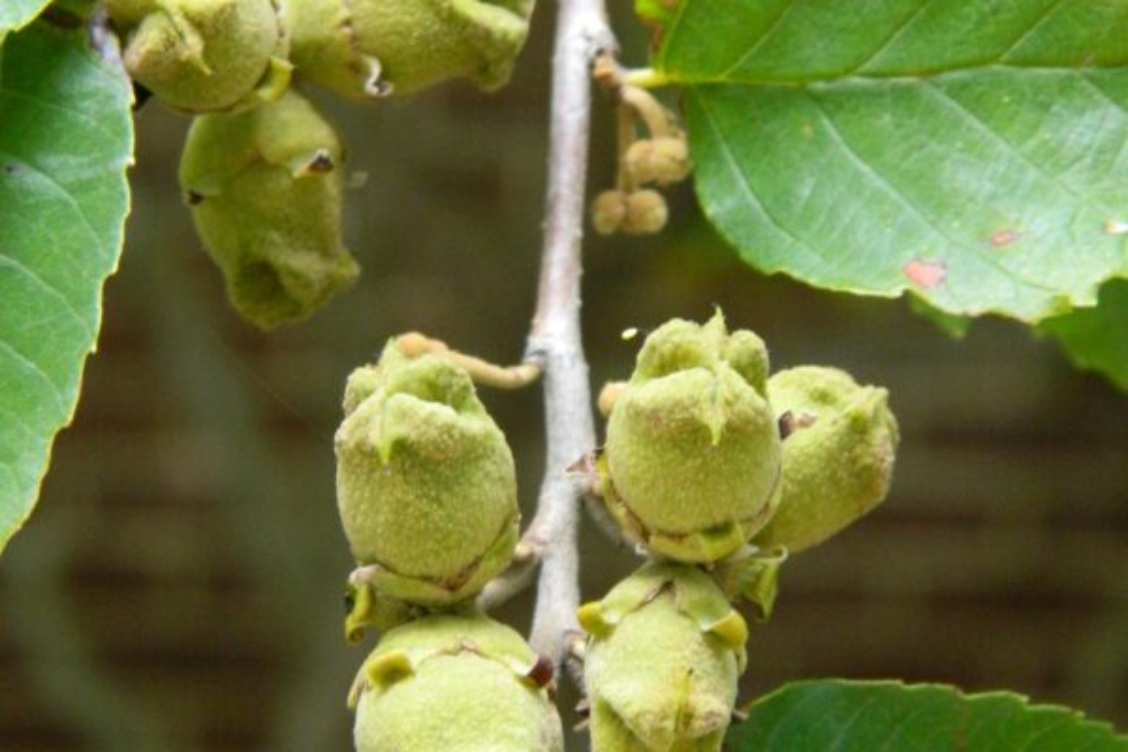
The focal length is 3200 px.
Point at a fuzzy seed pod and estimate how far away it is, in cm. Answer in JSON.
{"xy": [423, 480], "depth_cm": 16.0}
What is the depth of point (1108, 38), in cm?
18.4
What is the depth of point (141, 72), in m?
0.17
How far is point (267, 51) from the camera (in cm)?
17.6
